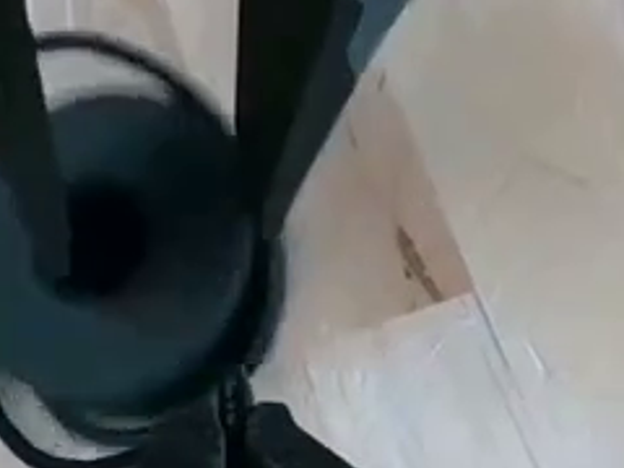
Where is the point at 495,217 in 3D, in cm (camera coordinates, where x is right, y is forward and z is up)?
(3.7, 18.6, 0.3)

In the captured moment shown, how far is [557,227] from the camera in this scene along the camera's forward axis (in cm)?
18.3

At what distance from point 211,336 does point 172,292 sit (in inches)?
0.45

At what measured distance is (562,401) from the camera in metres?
0.170

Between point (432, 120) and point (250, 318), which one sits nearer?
point (250, 318)

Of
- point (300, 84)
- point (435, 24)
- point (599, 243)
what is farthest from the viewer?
point (435, 24)

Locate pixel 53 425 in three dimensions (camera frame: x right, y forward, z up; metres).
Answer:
(-0.060, 0.187, -0.044)

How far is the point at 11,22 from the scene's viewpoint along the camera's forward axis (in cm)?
11.4

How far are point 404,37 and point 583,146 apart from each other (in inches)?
1.88

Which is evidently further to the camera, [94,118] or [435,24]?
[435,24]

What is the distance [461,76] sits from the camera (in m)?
0.200

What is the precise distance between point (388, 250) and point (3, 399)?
0.097 meters

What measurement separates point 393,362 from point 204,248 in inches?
1.88

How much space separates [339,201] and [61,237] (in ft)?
0.228

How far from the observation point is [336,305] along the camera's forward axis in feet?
0.609

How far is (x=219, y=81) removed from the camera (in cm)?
21.2

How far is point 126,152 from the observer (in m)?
0.170

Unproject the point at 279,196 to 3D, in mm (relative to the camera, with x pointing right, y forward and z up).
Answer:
(-6, 154, 7)

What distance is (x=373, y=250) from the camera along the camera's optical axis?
0.618ft

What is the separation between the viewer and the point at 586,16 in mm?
199

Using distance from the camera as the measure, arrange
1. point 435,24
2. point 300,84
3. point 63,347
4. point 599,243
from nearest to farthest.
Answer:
point 300,84 → point 63,347 → point 599,243 → point 435,24

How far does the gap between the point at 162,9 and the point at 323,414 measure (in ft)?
0.381

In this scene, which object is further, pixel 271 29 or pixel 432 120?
pixel 432 120
